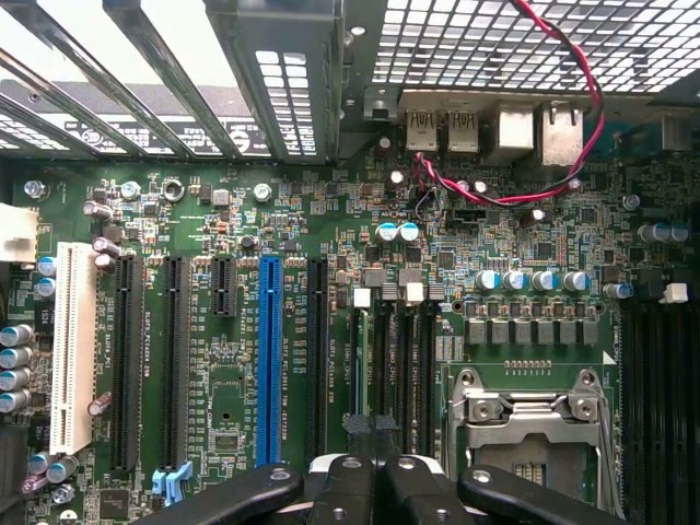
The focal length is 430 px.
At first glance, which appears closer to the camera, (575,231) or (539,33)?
(539,33)

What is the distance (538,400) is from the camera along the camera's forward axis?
19.1cm

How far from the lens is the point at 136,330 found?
0.603 ft

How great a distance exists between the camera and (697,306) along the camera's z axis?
7.44 inches

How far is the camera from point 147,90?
0.514 ft

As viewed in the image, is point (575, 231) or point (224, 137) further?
point (575, 231)

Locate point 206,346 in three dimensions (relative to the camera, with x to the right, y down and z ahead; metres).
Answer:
(-0.063, 0.035, 0.190)

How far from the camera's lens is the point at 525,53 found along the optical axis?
137mm

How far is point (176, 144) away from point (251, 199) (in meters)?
0.038

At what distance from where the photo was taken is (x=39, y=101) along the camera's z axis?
0.144 meters

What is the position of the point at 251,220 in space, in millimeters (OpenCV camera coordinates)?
(-44, -21, 194)

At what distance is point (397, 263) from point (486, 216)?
0.044 m

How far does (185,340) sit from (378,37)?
0.465 ft

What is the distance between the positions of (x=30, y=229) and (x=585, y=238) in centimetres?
24.9

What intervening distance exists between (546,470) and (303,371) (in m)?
0.118

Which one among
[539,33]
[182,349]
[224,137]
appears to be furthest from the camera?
[182,349]

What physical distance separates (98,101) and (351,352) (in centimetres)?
13.7

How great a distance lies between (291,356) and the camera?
19.2cm

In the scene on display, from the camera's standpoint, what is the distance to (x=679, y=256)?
20.2cm

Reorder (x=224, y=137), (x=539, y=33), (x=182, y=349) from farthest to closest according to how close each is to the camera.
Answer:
(x=182, y=349)
(x=224, y=137)
(x=539, y=33)

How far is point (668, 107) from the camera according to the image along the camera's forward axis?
174 millimetres

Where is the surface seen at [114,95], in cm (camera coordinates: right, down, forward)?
(-7.0, -5.1, 12.7)

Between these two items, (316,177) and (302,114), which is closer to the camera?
(302,114)
